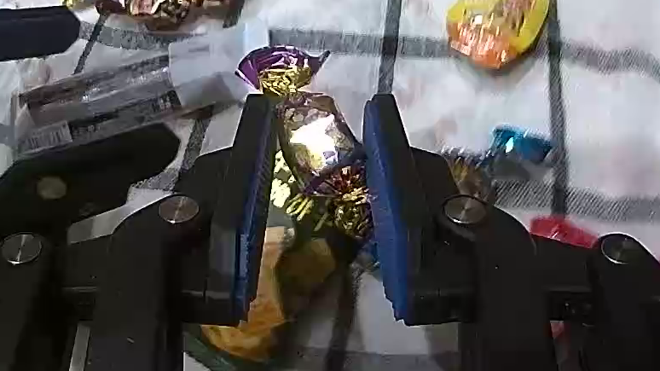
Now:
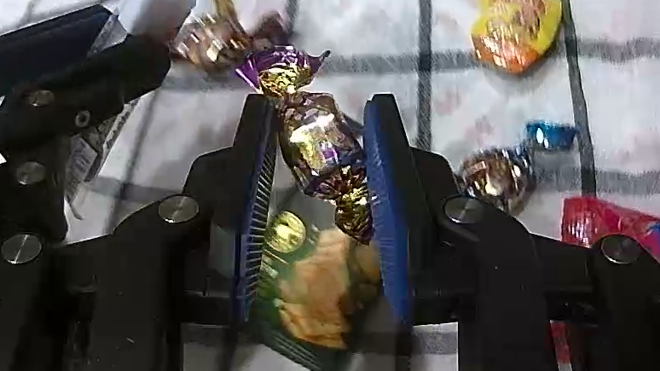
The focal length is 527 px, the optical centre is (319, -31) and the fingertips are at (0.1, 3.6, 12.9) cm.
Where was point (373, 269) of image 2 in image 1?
[307, 276]
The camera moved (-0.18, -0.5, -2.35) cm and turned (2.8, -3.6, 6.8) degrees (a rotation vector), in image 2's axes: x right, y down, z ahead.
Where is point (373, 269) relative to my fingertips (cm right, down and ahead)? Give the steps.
In image 1: (307, 276)
Lens distortion: too large to triangulate
Depth ~ 14.8 cm
Right of the camera ~ 1.7 cm
Down from the camera ~ 9.6 cm
From the fingertips = (right, down, depth) - fingertips = (1.7, 9.6, 14.8) - (0.1, 3.6, 12.9) = (1.6, 6.0, 1.9) cm
If I closed now, would that point be between the fingertips? no
